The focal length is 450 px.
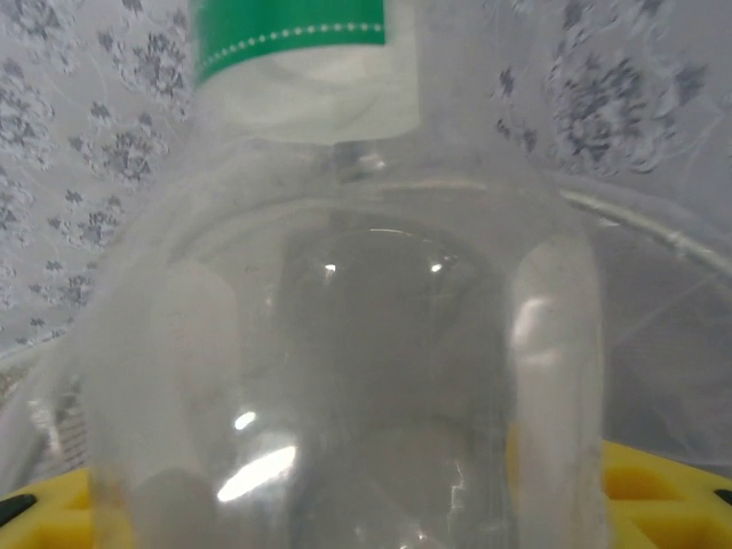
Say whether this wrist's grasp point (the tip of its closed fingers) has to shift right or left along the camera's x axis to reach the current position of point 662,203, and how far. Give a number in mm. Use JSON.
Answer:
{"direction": "right", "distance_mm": 111}

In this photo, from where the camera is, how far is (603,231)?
0.203 meters

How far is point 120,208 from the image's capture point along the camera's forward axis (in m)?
0.415

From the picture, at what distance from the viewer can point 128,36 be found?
0.315 metres

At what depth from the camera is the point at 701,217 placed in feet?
0.513

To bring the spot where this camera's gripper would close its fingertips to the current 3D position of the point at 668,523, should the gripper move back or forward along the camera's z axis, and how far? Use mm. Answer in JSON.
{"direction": "back", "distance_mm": 36}

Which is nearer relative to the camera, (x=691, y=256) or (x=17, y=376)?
(x=691, y=256)

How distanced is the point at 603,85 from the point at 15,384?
0.558m

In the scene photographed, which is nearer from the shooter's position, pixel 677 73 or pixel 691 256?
pixel 677 73

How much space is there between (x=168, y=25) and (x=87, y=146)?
0.393ft

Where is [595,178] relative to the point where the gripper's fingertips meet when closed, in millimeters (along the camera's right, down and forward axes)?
(99, -78, 102)

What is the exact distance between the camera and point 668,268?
0.583ft

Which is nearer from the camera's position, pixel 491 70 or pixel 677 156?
pixel 677 156

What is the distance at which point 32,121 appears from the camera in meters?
0.329

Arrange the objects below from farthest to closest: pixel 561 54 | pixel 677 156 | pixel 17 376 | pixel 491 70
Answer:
pixel 17 376, pixel 491 70, pixel 561 54, pixel 677 156

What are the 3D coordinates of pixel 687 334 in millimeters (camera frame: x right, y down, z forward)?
(132, 24, 181)

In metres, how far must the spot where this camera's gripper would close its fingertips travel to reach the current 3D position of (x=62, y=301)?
0.490

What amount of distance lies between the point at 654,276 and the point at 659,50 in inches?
3.47

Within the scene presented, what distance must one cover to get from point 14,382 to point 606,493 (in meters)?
0.554

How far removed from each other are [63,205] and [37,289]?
111 mm

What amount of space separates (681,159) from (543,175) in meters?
0.075

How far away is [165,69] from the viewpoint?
342mm

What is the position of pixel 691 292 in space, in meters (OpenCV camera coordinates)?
(0.126, 0.007, 0.173)

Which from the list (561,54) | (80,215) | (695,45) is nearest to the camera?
(695,45)

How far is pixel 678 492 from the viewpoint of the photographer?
62 mm

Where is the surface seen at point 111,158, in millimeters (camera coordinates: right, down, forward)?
(-217, -99, 376)

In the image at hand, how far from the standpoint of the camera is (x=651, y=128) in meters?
0.160
